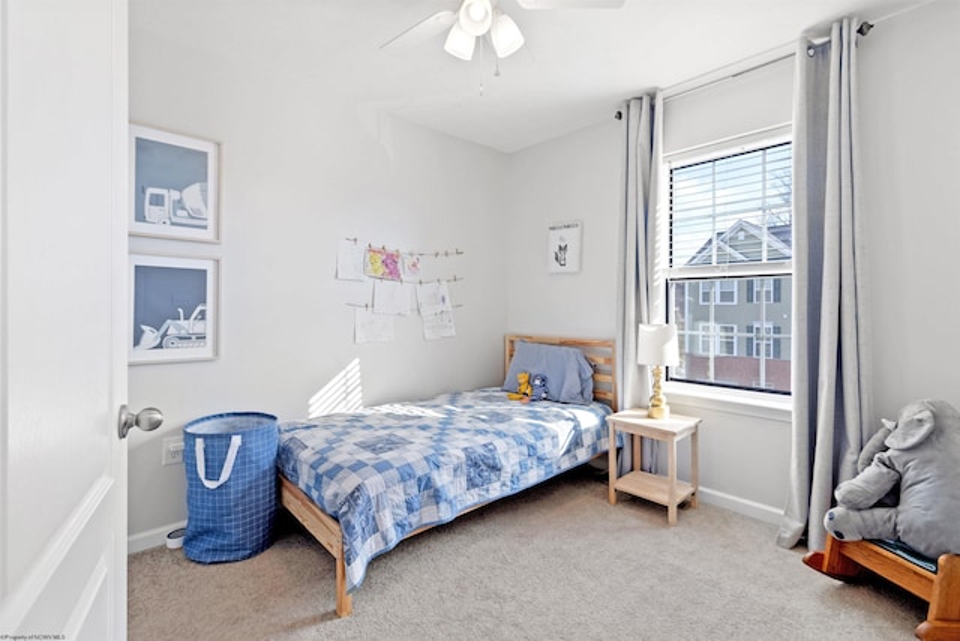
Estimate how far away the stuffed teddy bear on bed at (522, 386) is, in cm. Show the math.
Edges: (523, 371), (523, 402)
Real size ≈ 23.6 cm
Size in the image = 402 - 371 = 31 px
Focal length ≈ 460 px
Depth = focal length × real size / size in the image = 460 × 23.6 / 31 = 350.2 cm
